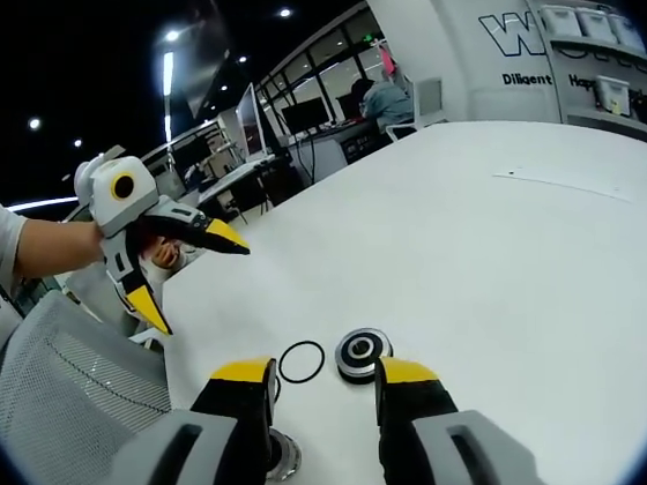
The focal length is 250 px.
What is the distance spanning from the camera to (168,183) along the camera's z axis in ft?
11.688

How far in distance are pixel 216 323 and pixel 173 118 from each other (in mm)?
4673

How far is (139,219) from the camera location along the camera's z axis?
0.675 ft

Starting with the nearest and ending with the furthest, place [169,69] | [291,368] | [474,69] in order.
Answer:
[291,368]
[474,69]
[169,69]

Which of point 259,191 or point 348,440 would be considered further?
point 259,191

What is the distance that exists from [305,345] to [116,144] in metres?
4.950

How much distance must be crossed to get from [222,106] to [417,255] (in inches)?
193.40

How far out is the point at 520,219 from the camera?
230 mm

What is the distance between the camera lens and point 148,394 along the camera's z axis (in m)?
0.190

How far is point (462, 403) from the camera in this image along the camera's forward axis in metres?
0.112

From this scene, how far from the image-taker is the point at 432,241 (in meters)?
0.268

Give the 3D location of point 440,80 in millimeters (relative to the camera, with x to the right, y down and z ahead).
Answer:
(960, -1314, 1501)

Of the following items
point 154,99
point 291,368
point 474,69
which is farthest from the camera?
point 154,99

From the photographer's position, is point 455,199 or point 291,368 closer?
point 291,368

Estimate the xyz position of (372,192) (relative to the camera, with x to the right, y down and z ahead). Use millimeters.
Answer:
(96, -98, 467)

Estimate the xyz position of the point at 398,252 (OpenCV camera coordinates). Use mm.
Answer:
(87, 11, 276)

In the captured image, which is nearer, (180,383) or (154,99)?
(180,383)

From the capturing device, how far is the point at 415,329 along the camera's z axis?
0.180 metres

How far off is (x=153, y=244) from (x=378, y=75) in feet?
11.339

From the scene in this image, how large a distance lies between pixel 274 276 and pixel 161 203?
0.178 metres

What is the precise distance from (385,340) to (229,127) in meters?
4.819

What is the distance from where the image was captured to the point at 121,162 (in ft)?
0.550

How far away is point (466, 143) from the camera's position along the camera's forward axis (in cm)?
55.3
